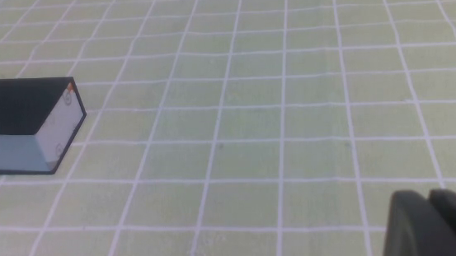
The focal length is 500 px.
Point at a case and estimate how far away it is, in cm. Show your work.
Location: (24, 106)
Opposite edges: (30, 78), (30, 174)
Size in the image = 174 - 78 = 96 px
True size ≈ 7.5 cm
Depth = focal length * true size / size in the image = 500 * 7.5 / 96 = 39.1 cm
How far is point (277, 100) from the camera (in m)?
0.400
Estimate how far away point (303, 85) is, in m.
0.411
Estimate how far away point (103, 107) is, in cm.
42.1
